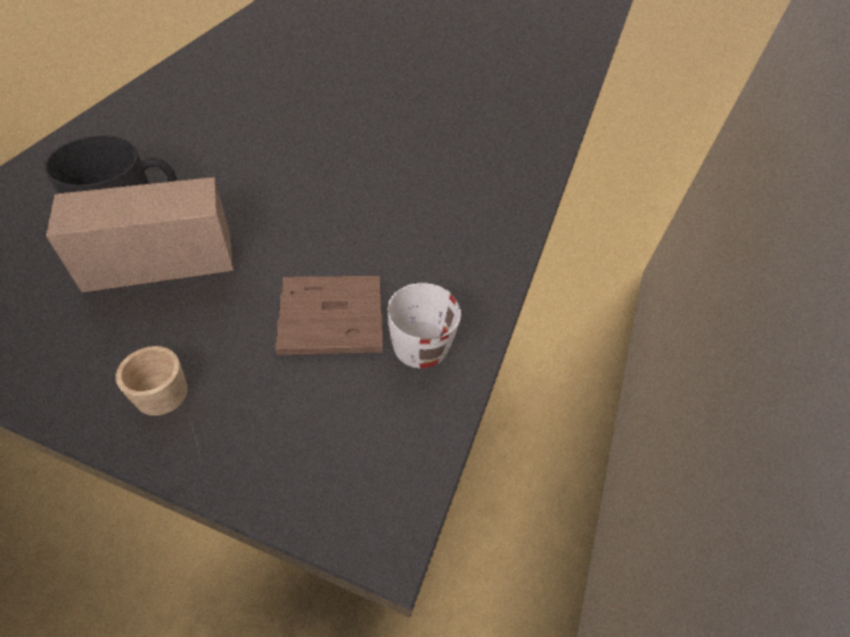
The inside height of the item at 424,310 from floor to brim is 2.0 inches.
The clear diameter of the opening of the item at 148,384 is 1.6 inches.
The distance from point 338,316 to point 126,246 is 8.4 inches.
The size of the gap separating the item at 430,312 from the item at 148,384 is 7.2 inches.
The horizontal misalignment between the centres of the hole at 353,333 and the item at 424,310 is 2.6 inches.
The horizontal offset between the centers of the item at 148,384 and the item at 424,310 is 9.5 inches.
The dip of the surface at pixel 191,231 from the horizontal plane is 90°.
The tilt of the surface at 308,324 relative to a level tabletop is 0°.
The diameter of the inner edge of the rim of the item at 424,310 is 2.5 inches.
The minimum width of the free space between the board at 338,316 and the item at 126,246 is 2.3 inches.
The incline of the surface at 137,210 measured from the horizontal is 0°.
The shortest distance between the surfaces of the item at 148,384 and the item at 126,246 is 4.5 inches.
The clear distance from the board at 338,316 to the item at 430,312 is 0.4 inches.
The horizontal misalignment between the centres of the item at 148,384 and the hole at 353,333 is 7.1 inches.
